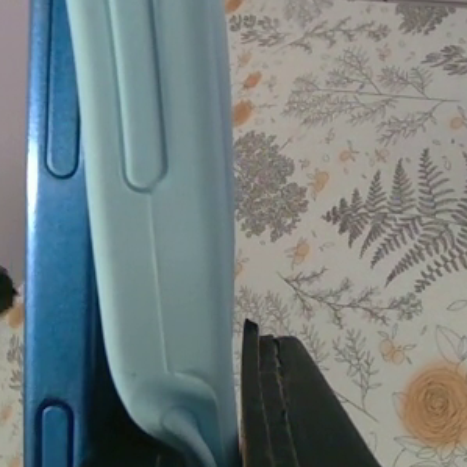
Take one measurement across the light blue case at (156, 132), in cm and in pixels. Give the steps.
Actual span: about 1.3 cm
Opposite edges: (84, 135), (230, 130)
Span in the image = sqrt((230 - 84)^2 + (135 - 130)^2) = 146 px
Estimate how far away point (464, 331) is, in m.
0.378
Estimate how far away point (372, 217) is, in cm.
46.5
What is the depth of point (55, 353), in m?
0.069
